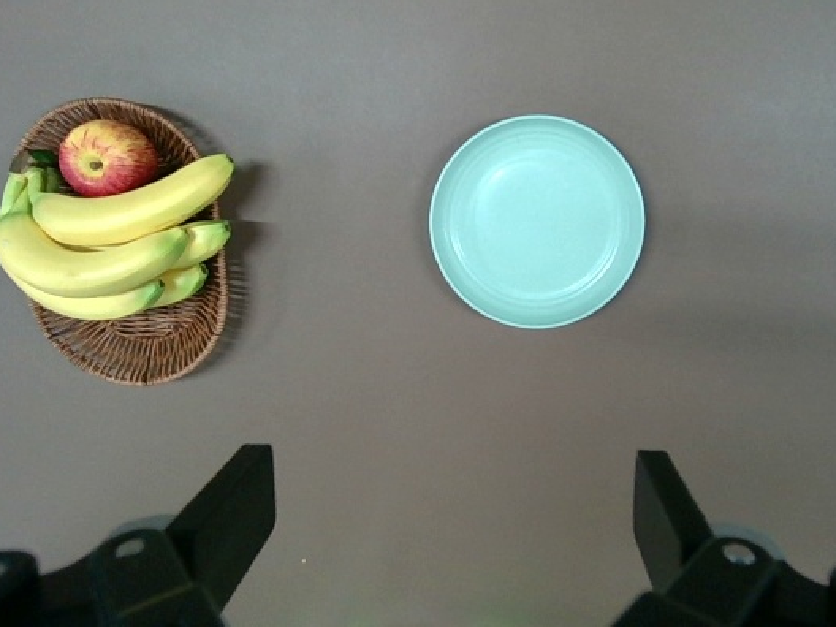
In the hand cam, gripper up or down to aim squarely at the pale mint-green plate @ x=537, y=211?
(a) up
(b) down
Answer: a
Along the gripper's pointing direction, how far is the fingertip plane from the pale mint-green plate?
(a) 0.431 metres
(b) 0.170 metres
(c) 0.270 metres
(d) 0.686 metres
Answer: a
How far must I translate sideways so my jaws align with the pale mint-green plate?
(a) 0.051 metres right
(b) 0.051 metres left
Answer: a
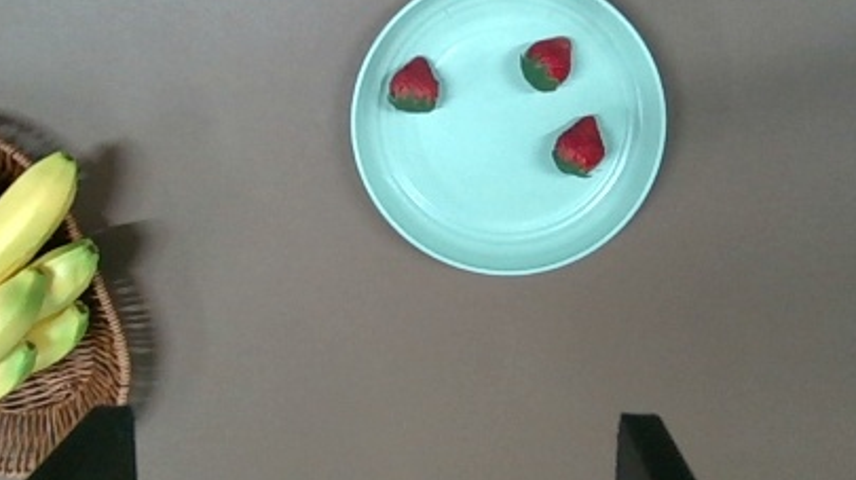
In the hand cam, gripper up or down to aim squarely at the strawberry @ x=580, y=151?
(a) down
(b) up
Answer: b
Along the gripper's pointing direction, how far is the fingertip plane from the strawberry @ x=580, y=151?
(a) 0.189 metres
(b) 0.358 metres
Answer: b
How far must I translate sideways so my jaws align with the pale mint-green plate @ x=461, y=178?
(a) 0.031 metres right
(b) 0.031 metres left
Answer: a
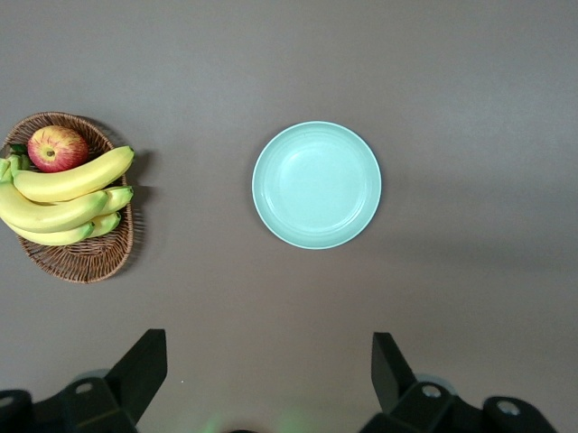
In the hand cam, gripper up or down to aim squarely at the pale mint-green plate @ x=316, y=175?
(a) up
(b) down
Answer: a
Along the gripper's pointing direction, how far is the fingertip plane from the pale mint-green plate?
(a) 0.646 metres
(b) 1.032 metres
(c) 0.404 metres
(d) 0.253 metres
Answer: c
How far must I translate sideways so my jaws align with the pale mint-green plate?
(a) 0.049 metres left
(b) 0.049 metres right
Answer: b
